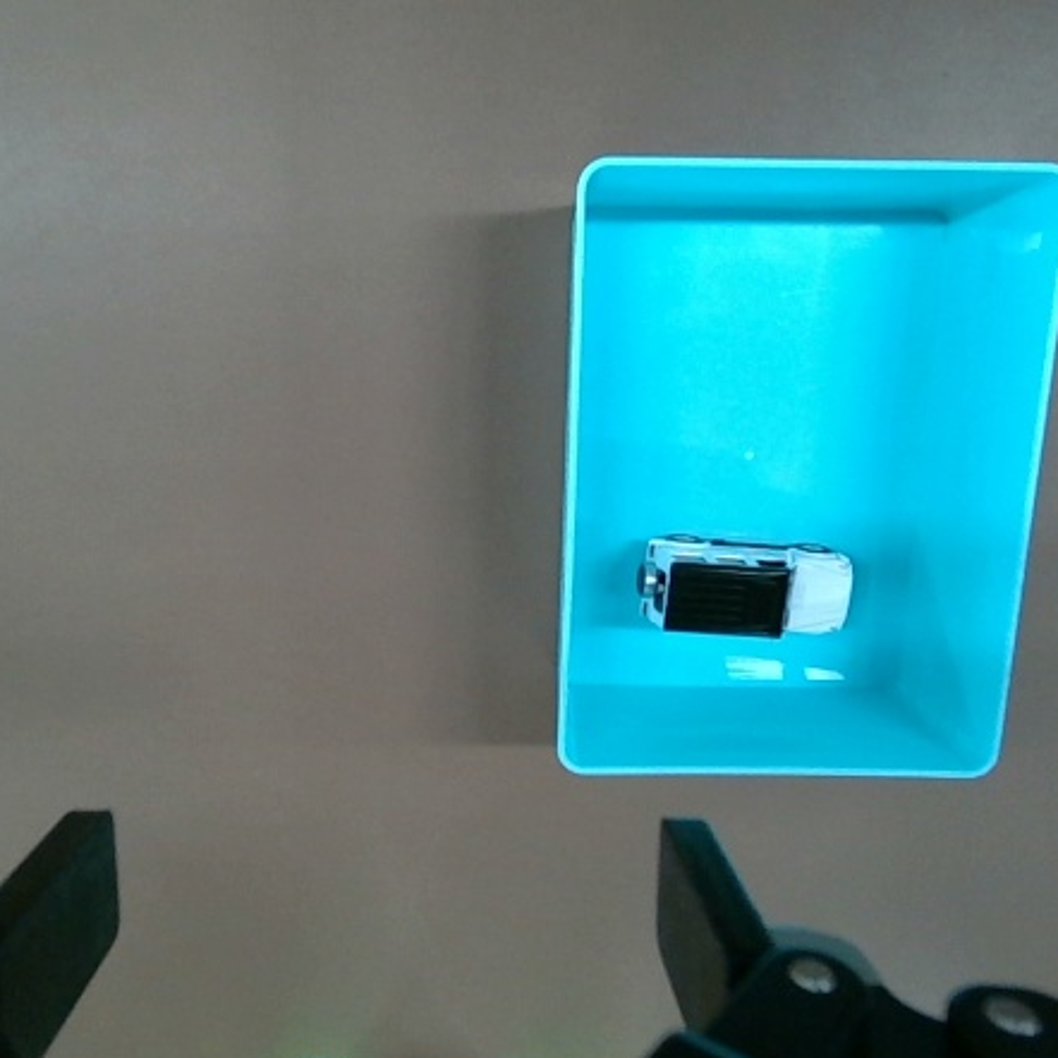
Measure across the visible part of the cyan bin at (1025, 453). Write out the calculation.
True span ≈ 25.0 cm
Edges: (566, 460), (1038, 476)
Apparent span = √((1038 - 566)² + (476 - 460)²) = 472 px
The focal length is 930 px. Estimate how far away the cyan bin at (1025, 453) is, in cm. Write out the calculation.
Distance from the camera = focal length · true span / apparent span = 930 · 25.0 / 472 = 49.3 cm
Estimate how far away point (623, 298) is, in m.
0.55
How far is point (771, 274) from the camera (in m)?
0.55
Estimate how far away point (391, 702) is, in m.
0.61
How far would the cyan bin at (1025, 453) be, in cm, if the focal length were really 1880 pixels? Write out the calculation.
Distance from the camera = focal length · true span / apparent span = 1880 · 25.0 / 472 = 99.6 cm
